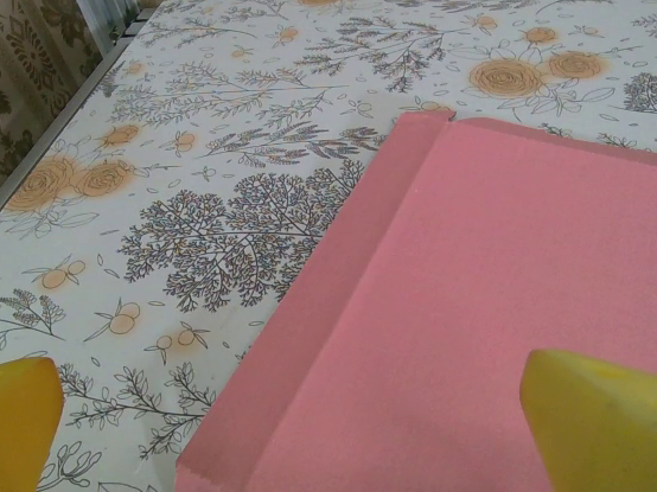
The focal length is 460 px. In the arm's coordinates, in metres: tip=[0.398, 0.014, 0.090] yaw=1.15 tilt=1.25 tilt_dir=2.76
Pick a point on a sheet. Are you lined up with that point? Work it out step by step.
Sheet: pixel (144, 254)
Where the gripper would land if lowered vertically: (319, 481)
Error right in the picture ≈ -0.077 m
Error up in the picture ≈ 0.099 m
Picture right, in the arm's axes = (cos(yaw), sin(yaw)) = (cos(1.15), sin(1.15)) = (0.408, 0.913)
Picture up, in the arm's axes = (-sin(yaw), cos(yaw)) = (-0.913, 0.408)
Move = error right × picture right + error up × picture up = -0.077 × (0.408, 0.913) + 0.099 × (-0.913, 0.408) = (-0.122, -0.030) m
Goal = tip + move = (0.398, 0.014) + (-0.122, -0.030) = (0.276, -0.016) m
Distance to move = √((-0.122)² + (-0.030)²) = 0.126 m
Lined up (within 0.02 m)? 0.126 ≥ 0.02, so no
